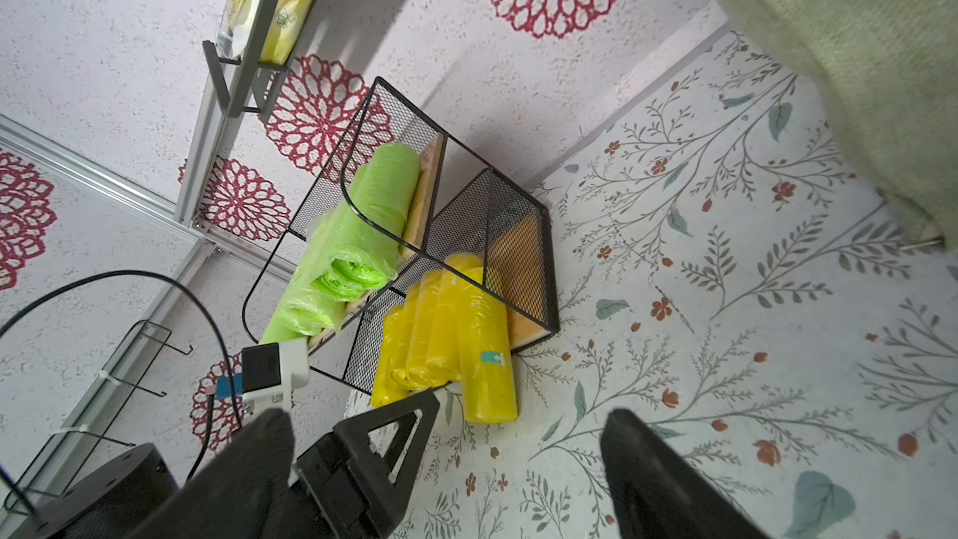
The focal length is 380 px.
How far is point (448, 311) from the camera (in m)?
0.441
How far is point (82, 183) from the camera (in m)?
0.698
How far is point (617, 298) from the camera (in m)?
0.329
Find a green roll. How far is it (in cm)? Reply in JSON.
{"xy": [358, 268], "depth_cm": 32.3}
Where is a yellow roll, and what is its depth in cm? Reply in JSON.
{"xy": [489, 391], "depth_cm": 35.2}
